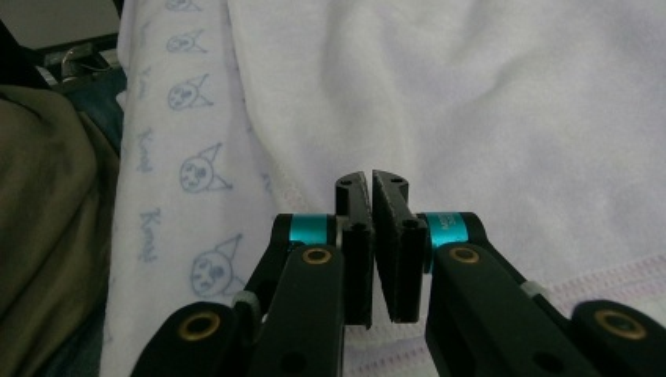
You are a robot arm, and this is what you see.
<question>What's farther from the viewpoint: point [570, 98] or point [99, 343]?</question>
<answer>point [99, 343]</answer>
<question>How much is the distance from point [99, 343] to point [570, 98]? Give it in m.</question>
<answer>0.312</answer>
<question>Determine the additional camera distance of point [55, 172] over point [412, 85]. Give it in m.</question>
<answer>0.061</answer>
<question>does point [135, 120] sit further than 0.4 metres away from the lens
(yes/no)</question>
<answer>no</answer>
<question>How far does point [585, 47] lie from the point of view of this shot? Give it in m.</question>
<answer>0.188</answer>
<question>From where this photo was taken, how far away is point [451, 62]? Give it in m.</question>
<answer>0.189</answer>
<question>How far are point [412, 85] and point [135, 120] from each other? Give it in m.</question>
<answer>0.154</answer>
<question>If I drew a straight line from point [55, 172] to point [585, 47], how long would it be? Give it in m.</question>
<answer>0.351</answer>
